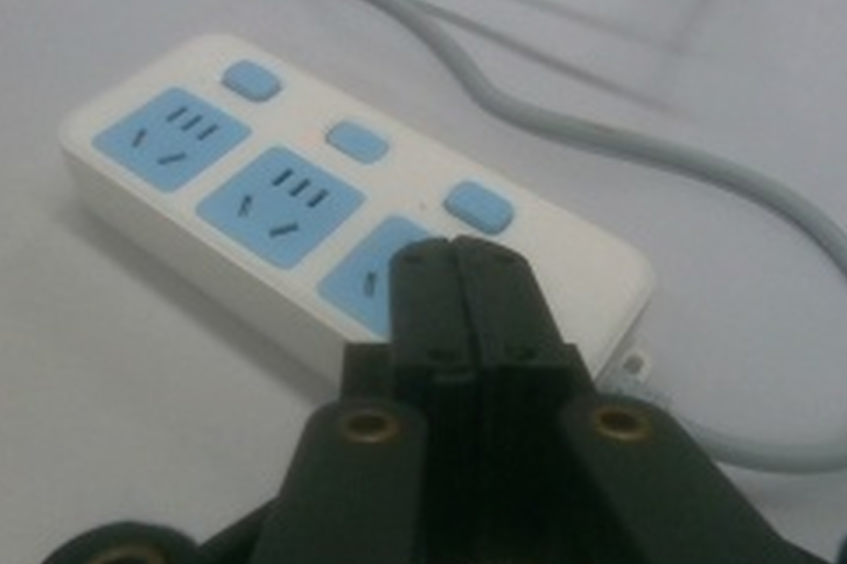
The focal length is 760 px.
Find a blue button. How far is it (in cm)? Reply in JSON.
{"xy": [474, 204], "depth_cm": 20.8}
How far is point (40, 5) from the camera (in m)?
0.307
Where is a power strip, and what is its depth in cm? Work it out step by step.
Pixel: (239, 166)
Endpoints: (288, 350), (405, 126)
Apparent span = sqrt((405 - 288)^2 + (350 - 126)^2) = 253 px
Actual span: about 7.5 cm
Depth = focal length * actual span / apparent span = 760 * 7.5 / 253 = 22.5 cm
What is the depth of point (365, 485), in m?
0.064
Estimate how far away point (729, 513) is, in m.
0.060
